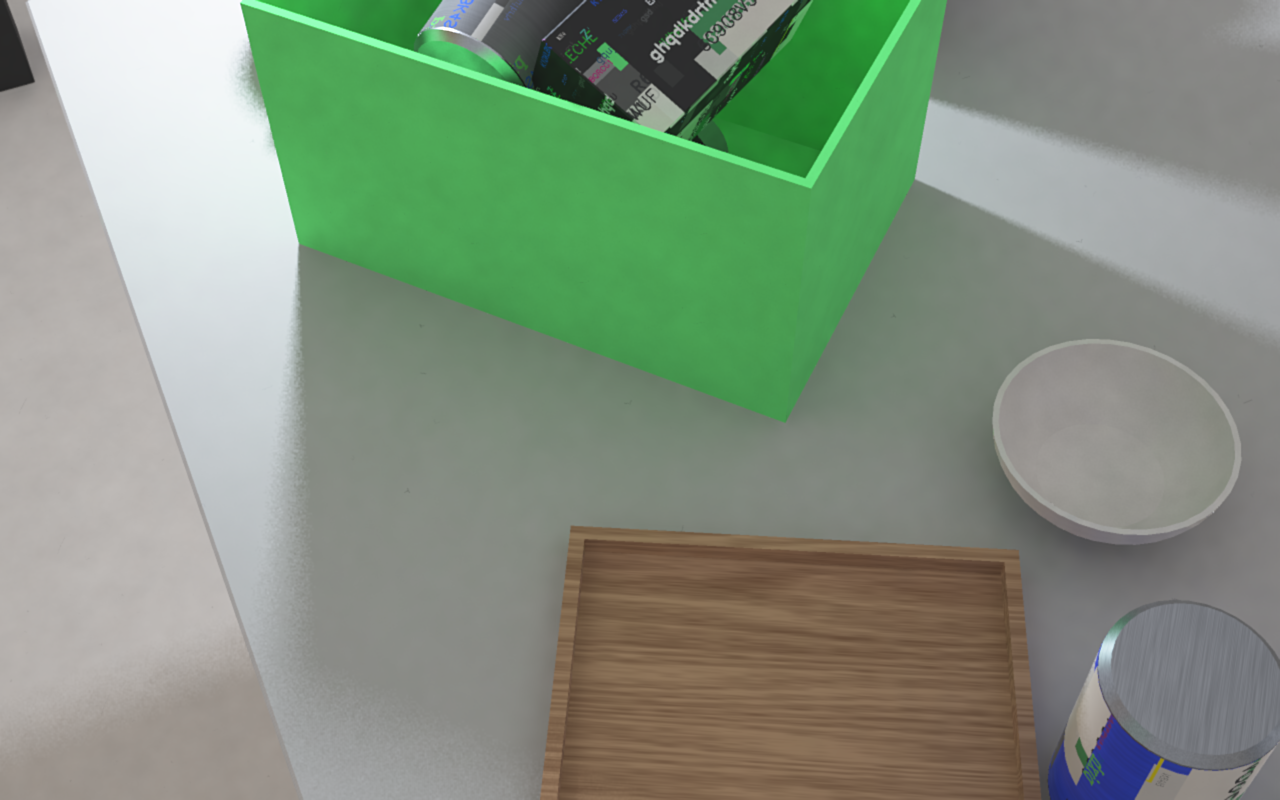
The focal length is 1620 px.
Q1. What distance separates the bowl at (1115, 441) from the camera in inches? Just the number.
A1. 32.7

Q2. Which sits closer to the camera, point (1081, 25) or point (1060, 489), in this frame?
A2. point (1060, 489)

Q3. the camera and point (844, 145) more than 60 inches apart?
A3. no

Q4. So is point (1079, 287) further from the camera than 76 inches, would you say?
A4. no

Q5. Say the depth of point (703, 140). Use inches. Just the number.
A5. 34.6

Q6. Estimate the camera's range to point (859, 366). Use inches. Just the number.
A6. 34.2

Q7. For this image, determine the depth of point (759, 308). Use inches. Just the number.
A7. 31.0

